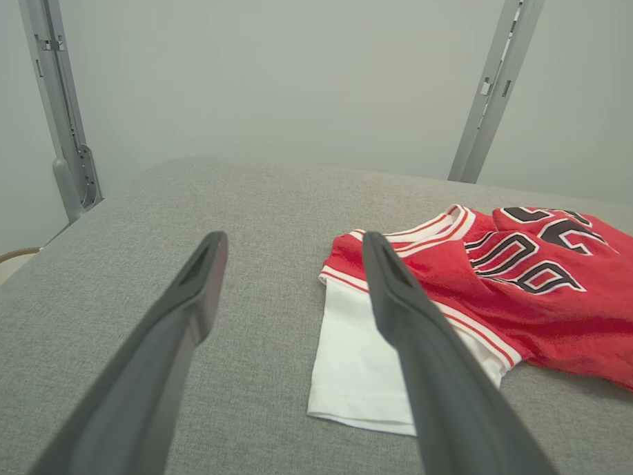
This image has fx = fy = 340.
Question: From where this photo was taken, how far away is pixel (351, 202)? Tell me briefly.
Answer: Maybe 43.5 cm.

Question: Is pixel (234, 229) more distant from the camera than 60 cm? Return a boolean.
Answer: false

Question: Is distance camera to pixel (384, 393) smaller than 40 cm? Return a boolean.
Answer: true

